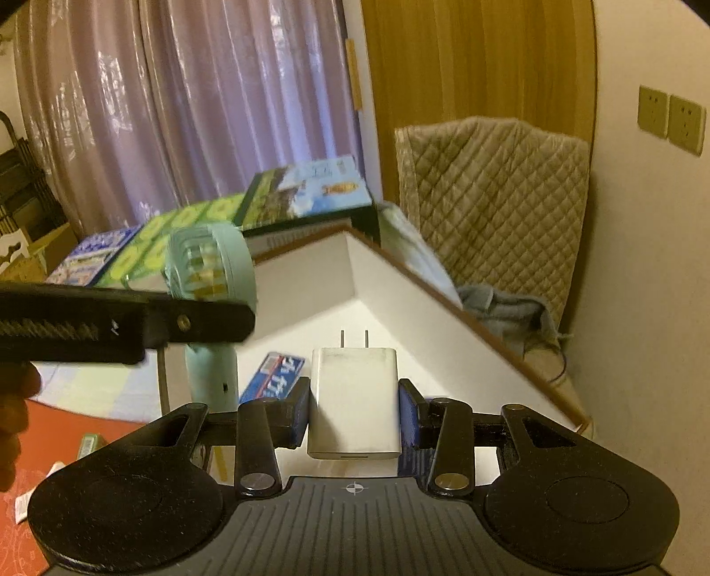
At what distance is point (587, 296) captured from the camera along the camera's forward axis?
67.9cm

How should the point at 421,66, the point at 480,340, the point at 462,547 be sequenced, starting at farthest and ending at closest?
the point at 421,66
the point at 480,340
the point at 462,547

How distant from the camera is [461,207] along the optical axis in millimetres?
579

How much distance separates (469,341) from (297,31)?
4.460 feet

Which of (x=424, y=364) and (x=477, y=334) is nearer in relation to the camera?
(x=477, y=334)

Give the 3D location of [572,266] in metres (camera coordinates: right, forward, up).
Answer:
(0.501, 0.629, 0.093)

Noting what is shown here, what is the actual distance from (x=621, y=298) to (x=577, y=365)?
0.838 ft

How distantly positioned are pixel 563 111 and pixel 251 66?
115.3 centimetres

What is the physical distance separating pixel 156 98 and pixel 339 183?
1216 millimetres

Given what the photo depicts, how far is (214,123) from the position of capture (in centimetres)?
118.2

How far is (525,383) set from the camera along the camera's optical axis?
20.8 cm

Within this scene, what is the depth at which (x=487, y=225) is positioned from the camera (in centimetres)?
60.4

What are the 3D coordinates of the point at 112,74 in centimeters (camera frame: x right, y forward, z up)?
(-110.5, 93.3, 107.5)

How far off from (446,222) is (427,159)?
0.127 m

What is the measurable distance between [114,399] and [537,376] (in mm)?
504

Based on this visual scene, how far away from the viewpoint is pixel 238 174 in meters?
1.351

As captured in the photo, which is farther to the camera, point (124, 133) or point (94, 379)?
point (124, 133)

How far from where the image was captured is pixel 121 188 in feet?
4.302

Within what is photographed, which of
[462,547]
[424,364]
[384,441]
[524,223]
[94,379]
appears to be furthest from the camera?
[524,223]

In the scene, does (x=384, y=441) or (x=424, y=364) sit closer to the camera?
(x=384, y=441)

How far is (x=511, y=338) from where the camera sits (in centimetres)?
68.7

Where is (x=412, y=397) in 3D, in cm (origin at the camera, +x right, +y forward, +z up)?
(2.1, 11.1, -3.1)

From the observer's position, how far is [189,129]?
1179 mm
